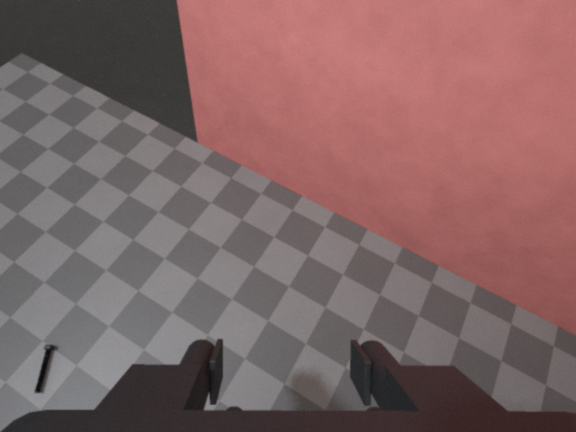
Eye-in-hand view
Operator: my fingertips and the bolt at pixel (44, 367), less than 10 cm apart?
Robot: No
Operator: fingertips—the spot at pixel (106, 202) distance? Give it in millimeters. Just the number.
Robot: 237
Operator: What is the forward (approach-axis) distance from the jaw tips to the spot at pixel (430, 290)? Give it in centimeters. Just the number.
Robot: 14.2
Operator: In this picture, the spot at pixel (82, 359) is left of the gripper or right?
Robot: left
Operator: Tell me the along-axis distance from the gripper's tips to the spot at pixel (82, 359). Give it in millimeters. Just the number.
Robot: 101
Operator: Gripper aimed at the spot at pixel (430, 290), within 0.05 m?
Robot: No
